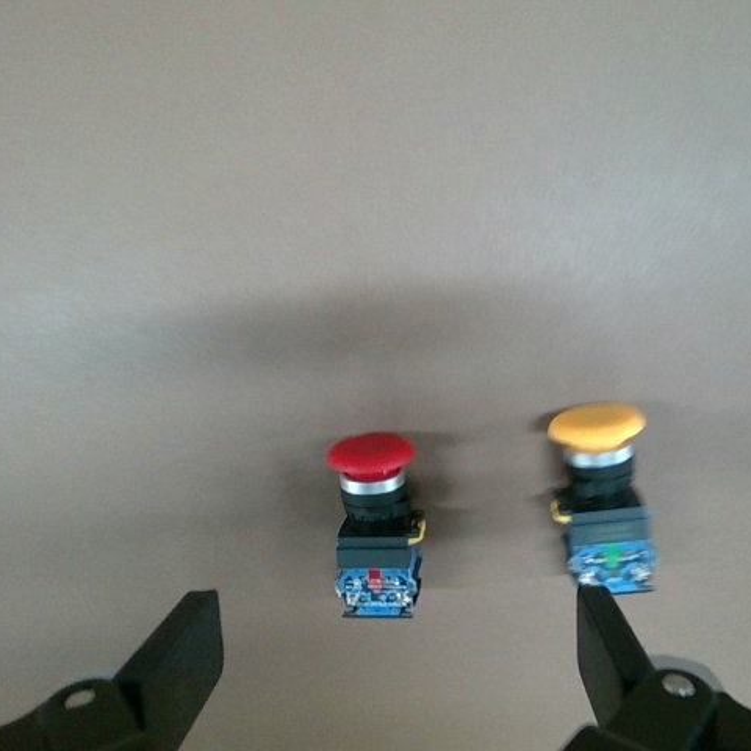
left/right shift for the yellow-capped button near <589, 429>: right by 72 mm
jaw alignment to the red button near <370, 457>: left by 17 mm and up by 15 mm
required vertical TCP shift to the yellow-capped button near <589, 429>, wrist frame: up by 29 mm
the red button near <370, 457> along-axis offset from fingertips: 95 mm
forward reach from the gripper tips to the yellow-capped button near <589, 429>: 84 mm
